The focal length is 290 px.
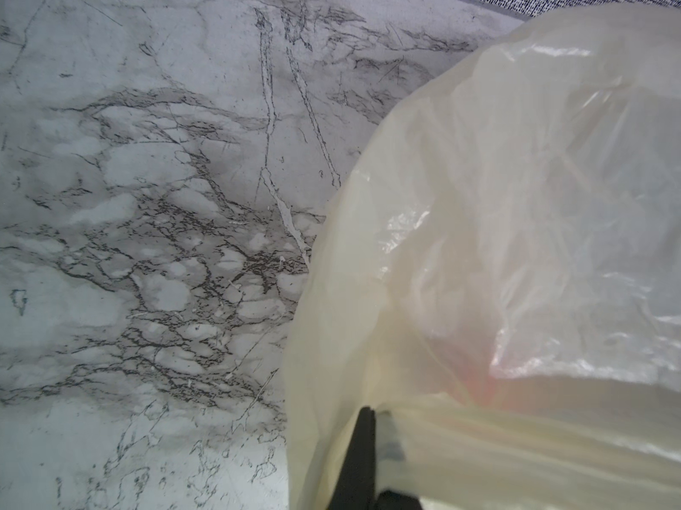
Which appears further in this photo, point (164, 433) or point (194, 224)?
point (194, 224)

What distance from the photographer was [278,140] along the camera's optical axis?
247 mm

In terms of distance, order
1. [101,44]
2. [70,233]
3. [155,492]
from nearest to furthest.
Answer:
[155,492] → [70,233] → [101,44]

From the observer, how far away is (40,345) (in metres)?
0.193

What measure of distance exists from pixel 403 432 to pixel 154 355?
18.2 centimetres

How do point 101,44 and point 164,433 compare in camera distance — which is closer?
point 164,433

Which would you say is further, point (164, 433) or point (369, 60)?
point (369, 60)

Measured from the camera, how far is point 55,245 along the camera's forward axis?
0.206m

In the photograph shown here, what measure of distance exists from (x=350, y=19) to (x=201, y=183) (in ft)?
0.703

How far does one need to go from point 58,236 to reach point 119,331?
0.072 metres

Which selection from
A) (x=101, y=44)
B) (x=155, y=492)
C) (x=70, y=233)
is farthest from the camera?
(x=101, y=44)

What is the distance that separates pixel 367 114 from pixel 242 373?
23.0cm

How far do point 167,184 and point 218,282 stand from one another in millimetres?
79

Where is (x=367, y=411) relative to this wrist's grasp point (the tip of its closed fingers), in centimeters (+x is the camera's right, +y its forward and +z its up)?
(-0.1, -0.4, 0.5)

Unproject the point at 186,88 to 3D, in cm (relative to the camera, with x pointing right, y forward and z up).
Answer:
(-12.1, 24.4, 12.5)

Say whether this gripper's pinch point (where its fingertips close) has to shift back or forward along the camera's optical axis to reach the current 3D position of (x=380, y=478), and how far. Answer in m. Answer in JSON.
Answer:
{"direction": "back", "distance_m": 0.030}

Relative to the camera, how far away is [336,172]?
25.0 centimetres

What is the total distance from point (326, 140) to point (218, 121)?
86 mm

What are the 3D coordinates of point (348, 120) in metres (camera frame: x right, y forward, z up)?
(0.009, 0.264, 0.116)

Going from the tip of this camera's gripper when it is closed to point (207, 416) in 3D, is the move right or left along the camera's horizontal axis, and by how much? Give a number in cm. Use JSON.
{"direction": "left", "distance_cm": 9.7}

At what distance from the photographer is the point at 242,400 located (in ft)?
0.664

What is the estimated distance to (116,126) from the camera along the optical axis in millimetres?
229

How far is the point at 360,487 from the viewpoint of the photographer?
6.1cm

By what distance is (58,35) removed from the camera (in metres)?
0.236

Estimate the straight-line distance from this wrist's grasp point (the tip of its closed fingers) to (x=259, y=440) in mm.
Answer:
139

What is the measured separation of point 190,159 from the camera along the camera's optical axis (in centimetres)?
23.2

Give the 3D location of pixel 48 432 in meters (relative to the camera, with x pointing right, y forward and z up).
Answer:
(-0.170, 0.184, -0.098)
